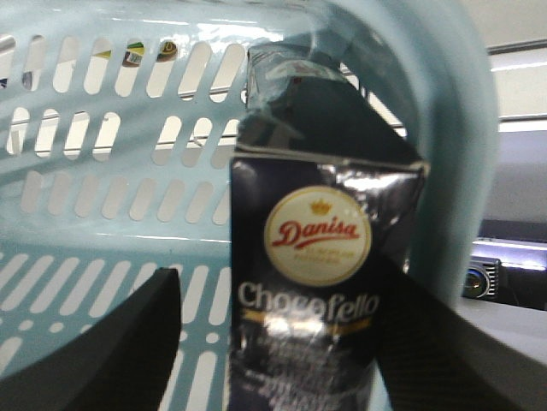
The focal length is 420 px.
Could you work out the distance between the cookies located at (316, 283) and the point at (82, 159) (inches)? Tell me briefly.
Straight line: 8.7 in.

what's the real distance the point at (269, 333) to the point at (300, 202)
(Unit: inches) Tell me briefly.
About 1.3 in.

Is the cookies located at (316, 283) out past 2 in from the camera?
yes

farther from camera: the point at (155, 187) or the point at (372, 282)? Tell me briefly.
That's the point at (155, 187).

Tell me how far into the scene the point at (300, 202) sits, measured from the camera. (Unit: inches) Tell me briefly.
It's roughly 3.3 in from the lens.

